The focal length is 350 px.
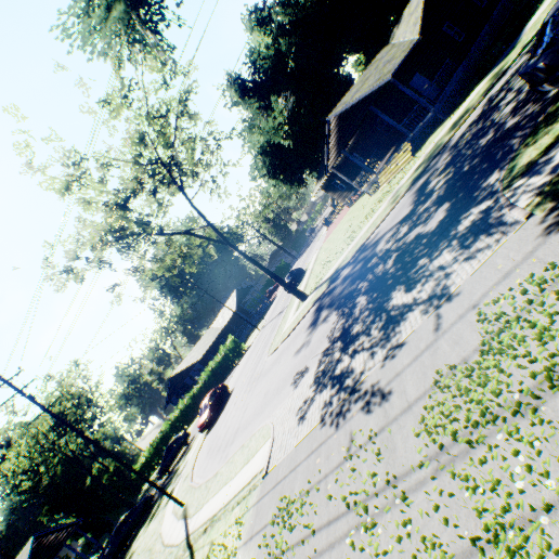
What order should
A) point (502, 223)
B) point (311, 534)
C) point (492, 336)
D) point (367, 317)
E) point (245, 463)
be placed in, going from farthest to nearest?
point (245, 463) > point (367, 317) > point (502, 223) > point (311, 534) > point (492, 336)

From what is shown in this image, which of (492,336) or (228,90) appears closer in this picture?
(492,336)

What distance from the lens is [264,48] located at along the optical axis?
37.7 meters

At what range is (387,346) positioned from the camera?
29.5 ft

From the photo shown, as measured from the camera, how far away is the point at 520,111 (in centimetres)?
1100

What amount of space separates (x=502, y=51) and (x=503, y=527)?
24.4m

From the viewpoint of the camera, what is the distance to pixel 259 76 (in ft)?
138

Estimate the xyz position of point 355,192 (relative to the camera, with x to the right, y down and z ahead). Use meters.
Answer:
(8.70, -9.99, 39.15)

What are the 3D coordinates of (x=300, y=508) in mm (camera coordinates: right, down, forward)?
(460, 4950, 7710)

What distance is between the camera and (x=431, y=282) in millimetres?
8895

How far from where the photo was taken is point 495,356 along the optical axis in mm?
5401

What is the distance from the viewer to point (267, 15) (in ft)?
115

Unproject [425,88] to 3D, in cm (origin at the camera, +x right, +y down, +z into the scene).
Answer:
(1097, -1442, 2565)

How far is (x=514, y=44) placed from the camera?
1737 centimetres

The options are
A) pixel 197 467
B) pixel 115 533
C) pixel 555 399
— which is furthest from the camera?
pixel 115 533

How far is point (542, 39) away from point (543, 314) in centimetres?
799

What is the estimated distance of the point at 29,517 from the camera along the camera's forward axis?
72.5 metres

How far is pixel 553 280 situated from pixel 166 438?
194ft

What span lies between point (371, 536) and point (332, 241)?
108 feet

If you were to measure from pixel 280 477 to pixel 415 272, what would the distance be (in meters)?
7.02

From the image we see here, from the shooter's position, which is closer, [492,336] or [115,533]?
[492,336]

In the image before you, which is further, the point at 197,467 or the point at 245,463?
the point at 197,467

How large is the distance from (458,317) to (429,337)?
0.79m
